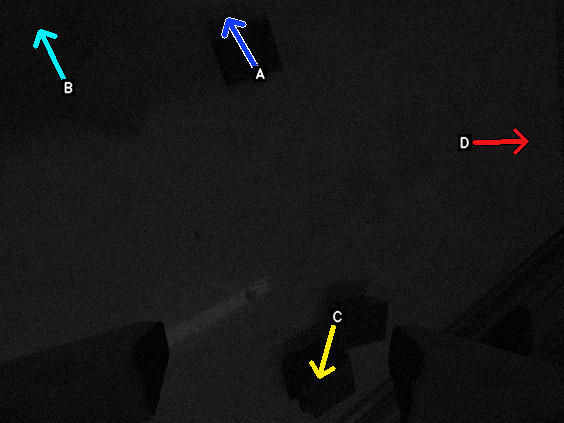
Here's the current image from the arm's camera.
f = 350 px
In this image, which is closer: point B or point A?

point B

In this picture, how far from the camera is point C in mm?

234 mm

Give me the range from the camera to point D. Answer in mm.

402 mm

